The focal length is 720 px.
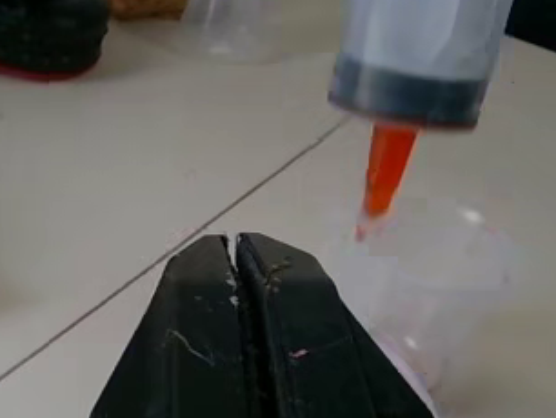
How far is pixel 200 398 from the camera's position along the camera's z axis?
63mm

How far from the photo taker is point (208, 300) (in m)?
0.075

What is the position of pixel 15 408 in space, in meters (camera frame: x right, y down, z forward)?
(-0.118, 0.090, 0.309)

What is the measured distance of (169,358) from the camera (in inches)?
2.63

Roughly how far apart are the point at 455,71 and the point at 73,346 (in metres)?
0.236

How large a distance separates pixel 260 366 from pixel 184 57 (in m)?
0.583

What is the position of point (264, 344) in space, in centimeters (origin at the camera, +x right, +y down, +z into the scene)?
(-0.2, 1.3, 7.1)

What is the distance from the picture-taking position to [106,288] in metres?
0.375

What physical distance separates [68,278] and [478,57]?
0.857ft

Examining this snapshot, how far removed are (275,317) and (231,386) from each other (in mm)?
10

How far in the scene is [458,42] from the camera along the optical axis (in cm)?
17.8

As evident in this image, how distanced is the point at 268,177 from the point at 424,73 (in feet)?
1.065

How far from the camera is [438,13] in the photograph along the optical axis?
17.5 cm

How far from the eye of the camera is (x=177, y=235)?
0.426 meters

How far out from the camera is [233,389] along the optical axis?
0.065 meters

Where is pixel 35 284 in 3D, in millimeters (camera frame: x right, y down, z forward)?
(-128, 40, 365)

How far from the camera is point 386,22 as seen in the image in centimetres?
17.8
